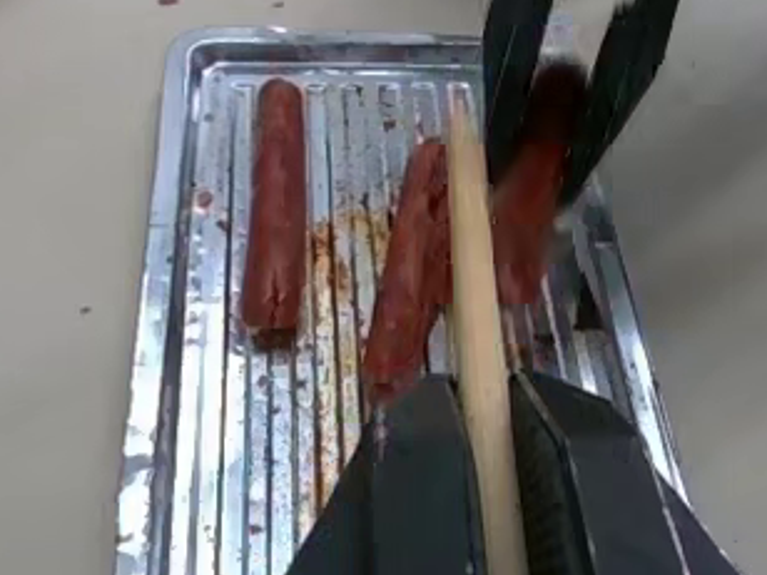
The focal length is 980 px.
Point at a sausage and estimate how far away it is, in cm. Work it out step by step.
Position in the image: (277, 220)
Opposite edges: (249, 208), (308, 213)
Size in pixels = √((308 - 249)² + (213 - 208)²) = 59 px
Actual size ≈ 1.8 cm
Distance = focal length × actual size / size in pixels = 980 × 1.8 / 59 = 29.9 cm
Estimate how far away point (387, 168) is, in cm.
31.9
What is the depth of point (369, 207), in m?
0.31
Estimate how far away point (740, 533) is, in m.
0.24
